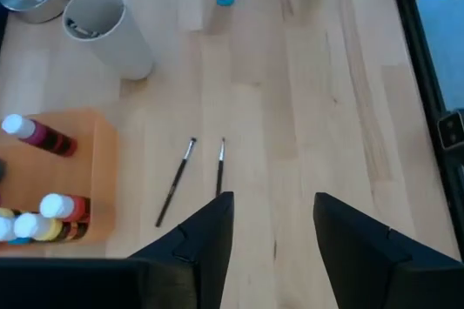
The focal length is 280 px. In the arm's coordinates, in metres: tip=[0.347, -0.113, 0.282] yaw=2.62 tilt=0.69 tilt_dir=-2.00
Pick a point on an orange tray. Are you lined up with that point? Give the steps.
Orange tray: at (97, 182)
Going straight down, the gripper lands at: (272, 239)
Error right in the picture ≈ -0.225 m
Error up in the picture ≈ 0.069 m
Picture right, in the arm's axes = (cos(yaw), sin(yaw)) = (cos(2.62), sin(2.62)) = (-0.867, 0.498)
Picture up, in the arm's axes = (-sin(yaw), cos(yaw)) = (-0.498, -0.867)
Move = error right × picture right + error up × picture up = -0.225 × (-0.867, 0.498) + 0.069 × (-0.498, -0.867) = (0.161, -0.172) m
Goal = tip + move = (0.347, -0.113) + (0.161, -0.172) = (0.508, -0.285) m
Distance to move = √(0.161² + (-0.172)²) = 0.236 m
Lined up (within 0.02 m)? 0.236 ≥ 0.02, so no
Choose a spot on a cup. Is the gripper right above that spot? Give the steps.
Cup: at (109, 35)
Going straight down, the gripper lands at: (272, 239)
Error right in the picture ≈ -0.196 m
Error up in the picture ≈ 0.239 m
Picture right, in the arm's axes = (cos(yaw), sin(yaw)) = (cos(2.62), sin(2.62)) = (-0.867, 0.498)
Picture up, in the arm's axes = (-sin(yaw), cos(yaw)) = (-0.498, -0.867)
Move = error right × picture right + error up × picture up = -0.196 × (-0.867, 0.498) + 0.239 × (-0.498, -0.867) = (0.051, -0.305) m
Goal = tip + move = (0.347, -0.113) + (0.051, -0.305) = (0.398, -0.418) m
Distance to move = √(0.051² + (-0.305)²) = 0.309 m
Lined up (within 0.02 m)? 0.309 ≥ 0.02, so no
